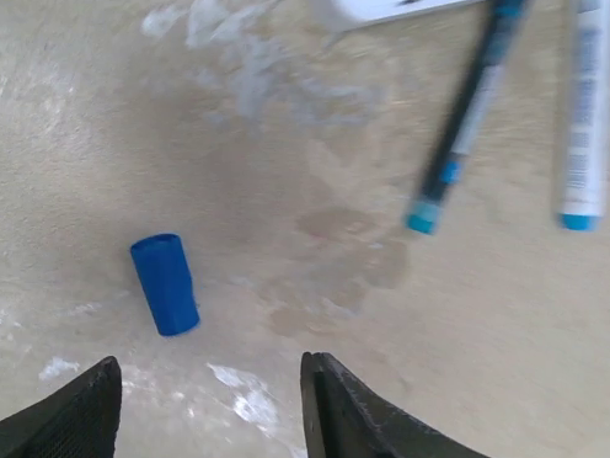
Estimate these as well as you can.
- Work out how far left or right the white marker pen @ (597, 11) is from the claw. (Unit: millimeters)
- Right by 125 millimeters
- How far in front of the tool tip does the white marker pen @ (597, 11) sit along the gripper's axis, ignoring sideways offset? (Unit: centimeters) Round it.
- 10 centimeters
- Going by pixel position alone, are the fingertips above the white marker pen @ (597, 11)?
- No
